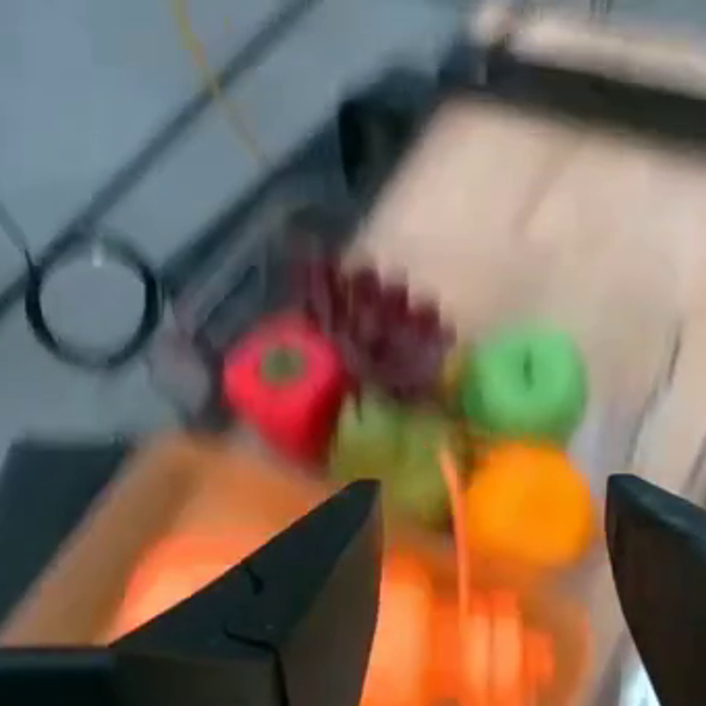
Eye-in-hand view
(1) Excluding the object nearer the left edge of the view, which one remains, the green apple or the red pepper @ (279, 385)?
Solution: The green apple.
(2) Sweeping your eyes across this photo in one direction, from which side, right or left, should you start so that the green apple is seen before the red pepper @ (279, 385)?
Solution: Right.
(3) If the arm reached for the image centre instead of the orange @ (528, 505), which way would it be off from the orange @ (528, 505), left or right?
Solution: Left.
